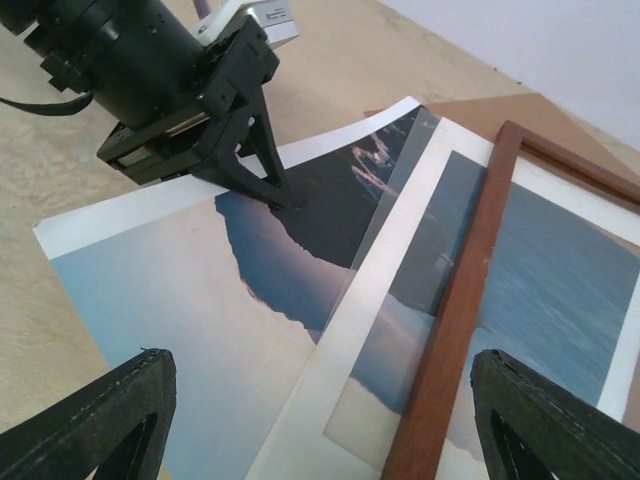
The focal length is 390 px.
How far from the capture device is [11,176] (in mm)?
253

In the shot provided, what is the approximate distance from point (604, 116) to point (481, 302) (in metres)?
0.40

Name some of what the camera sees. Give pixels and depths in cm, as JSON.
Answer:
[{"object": "mat", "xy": [370, 290], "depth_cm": 26.6}]

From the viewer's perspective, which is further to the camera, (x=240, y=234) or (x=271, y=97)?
(x=271, y=97)

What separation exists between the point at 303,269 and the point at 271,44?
0.471 feet

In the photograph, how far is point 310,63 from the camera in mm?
434

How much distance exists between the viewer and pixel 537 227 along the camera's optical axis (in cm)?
35.3

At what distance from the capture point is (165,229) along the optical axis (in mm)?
251

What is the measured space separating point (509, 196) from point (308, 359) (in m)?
0.26

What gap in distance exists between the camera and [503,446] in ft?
0.26

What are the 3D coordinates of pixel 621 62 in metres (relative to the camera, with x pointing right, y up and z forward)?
(0.367, 0.214, 0.472)

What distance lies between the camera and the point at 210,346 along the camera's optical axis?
0.712 feet

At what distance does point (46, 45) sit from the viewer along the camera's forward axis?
0.16 metres

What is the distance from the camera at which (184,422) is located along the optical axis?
19.1 cm

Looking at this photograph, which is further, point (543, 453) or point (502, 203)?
point (502, 203)

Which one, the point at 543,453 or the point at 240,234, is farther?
the point at 240,234

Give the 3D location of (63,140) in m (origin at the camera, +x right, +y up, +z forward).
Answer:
(-0.187, 0.071, 0.282)

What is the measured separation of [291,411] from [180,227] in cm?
13.5
